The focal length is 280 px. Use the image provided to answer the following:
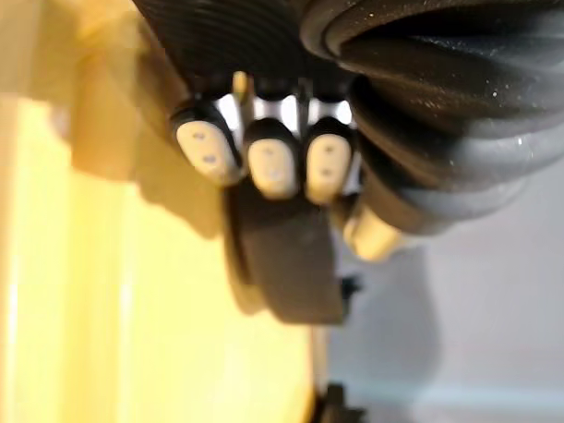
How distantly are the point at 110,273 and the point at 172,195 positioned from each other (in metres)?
0.038

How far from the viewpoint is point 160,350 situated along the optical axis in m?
0.104

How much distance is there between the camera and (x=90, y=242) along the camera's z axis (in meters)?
0.088

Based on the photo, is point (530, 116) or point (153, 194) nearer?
point (530, 116)

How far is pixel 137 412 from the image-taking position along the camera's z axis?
0.091 meters

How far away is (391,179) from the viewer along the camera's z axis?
6.6cm

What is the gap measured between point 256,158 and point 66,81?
0.060 m

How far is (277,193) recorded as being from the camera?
10.8cm

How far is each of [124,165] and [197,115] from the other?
33mm

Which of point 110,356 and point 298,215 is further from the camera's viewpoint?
point 298,215

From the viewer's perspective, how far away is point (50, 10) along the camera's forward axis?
7.9cm

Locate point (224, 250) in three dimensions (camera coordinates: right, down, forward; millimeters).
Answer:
(-30, 21, 148)

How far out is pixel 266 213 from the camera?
0.132m

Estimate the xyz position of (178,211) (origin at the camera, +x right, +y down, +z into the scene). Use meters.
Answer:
(-0.043, 0.000, 0.118)

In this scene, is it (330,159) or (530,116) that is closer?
(530,116)

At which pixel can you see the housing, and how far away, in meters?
[289, 265], 0.137 meters

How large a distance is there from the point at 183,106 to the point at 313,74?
39mm

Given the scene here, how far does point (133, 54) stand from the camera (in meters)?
0.096
